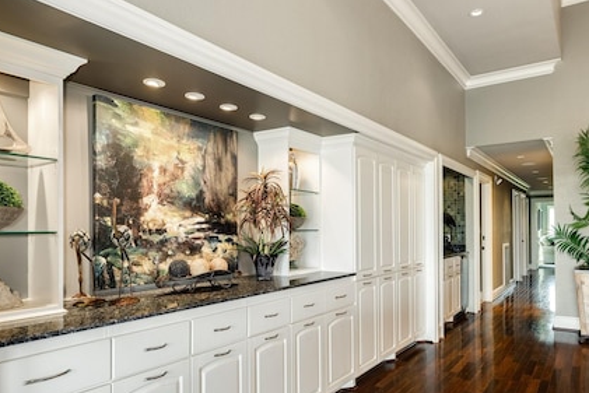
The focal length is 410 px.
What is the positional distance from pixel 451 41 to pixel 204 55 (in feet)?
12.8

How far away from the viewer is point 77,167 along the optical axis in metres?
2.37

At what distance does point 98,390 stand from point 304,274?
1876 millimetres

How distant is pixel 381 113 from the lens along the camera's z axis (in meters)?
3.90

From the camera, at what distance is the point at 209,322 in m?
2.15

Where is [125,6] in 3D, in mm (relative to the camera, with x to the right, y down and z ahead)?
(-697, -785, 1840)

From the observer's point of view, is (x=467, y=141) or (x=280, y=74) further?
(x=467, y=141)

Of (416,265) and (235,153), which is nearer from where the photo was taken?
(235,153)

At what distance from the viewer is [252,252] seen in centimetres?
309

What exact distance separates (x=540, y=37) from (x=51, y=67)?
16.6 feet

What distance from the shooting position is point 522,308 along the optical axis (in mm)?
6436

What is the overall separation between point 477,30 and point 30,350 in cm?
505

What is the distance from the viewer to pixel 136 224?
2552mm

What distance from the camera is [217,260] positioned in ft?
9.54

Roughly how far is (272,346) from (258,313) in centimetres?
25

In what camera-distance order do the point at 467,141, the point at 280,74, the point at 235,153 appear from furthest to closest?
1. the point at 467,141
2. the point at 235,153
3. the point at 280,74

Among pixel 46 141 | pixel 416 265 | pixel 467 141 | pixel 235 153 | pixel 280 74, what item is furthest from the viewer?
pixel 467 141

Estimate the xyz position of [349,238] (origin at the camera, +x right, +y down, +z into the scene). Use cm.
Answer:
(48, 37, 351)

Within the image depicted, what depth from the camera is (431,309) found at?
4710 mm

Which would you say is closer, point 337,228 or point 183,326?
point 183,326

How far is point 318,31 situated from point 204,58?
1218 millimetres

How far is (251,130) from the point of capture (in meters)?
3.41

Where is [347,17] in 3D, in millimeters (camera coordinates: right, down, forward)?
(444, -1450, 3448)
